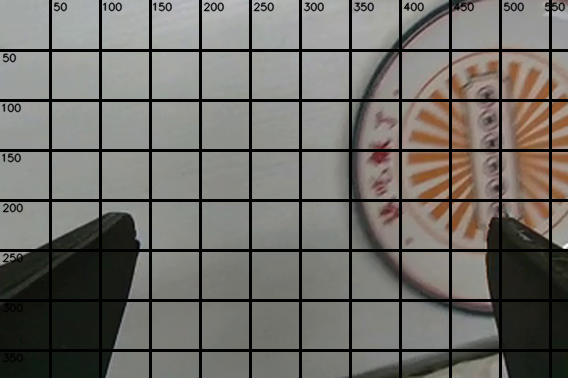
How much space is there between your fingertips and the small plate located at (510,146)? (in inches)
9.1 inches.
